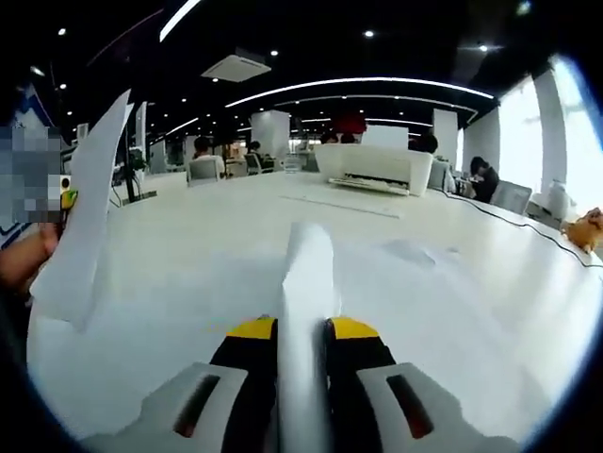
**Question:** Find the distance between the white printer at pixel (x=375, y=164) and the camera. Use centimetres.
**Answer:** roughly 62 cm

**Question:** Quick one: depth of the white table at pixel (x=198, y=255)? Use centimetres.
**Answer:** roughly 21 cm

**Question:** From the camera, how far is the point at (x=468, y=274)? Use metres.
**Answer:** roughly 0.16 m

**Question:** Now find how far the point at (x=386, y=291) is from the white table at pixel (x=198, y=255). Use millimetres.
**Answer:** roughly 203 mm

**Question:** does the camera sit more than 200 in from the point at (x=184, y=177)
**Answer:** nope

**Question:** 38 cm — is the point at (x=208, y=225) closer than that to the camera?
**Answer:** yep

